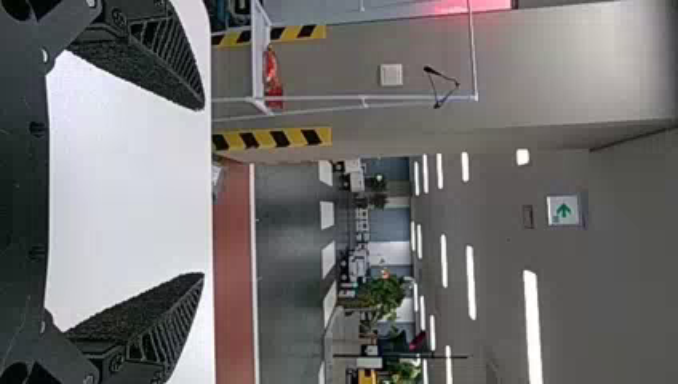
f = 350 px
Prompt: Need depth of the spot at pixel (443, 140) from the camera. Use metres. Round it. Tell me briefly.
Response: I'd estimate 2.1 m.

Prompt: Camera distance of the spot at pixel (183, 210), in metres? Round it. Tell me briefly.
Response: Around 0.4 m.

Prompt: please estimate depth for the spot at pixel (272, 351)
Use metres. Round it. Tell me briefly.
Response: The camera is 3.4 m from the spot at pixel (272, 351).

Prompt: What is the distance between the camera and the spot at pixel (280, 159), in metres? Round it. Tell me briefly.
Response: Looks like 2.6 m.

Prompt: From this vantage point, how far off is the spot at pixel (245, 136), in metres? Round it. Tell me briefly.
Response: It's 2.1 m away.

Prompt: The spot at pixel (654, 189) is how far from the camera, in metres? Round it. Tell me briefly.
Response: I'd estimate 2.0 m.

